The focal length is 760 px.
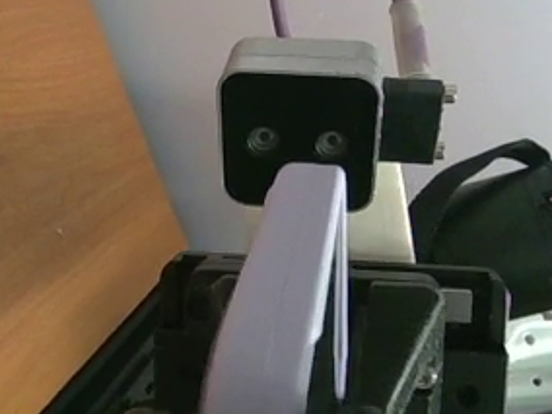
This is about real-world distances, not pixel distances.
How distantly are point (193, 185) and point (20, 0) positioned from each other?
11.05 inches

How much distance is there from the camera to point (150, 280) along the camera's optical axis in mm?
704

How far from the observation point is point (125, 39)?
2.615 ft

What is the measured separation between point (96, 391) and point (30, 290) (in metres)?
0.10

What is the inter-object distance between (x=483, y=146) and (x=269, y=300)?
70.9 centimetres

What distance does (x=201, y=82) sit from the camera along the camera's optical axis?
0.80 m

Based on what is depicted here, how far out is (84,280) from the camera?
59.3 centimetres

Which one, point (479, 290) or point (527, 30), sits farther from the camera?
point (527, 30)

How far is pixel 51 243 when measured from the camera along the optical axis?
1.845ft

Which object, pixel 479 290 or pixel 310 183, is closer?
pixel 310 183

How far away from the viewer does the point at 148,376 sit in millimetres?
620

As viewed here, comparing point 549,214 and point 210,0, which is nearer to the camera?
point 549,214

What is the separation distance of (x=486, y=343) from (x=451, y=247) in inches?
2.77

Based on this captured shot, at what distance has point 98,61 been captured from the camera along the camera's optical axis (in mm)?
735

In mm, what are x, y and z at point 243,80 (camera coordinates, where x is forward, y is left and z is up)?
(195, 8, 33)

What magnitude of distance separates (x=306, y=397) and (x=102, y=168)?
2.028 feet

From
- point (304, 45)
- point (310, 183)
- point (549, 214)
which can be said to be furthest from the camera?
point (549, 214)

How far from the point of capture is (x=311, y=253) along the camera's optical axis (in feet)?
0.33

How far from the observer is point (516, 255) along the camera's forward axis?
28.8 centimetres

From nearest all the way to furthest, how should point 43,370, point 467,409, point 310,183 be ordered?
1. point 310,183
2. point 467,409
3. point 43,370

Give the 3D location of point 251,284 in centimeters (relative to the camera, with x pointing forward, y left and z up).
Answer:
(9.7, 0.3, -1.0)

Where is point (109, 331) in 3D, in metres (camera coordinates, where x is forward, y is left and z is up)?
(0.608, 0.133, -0.099)
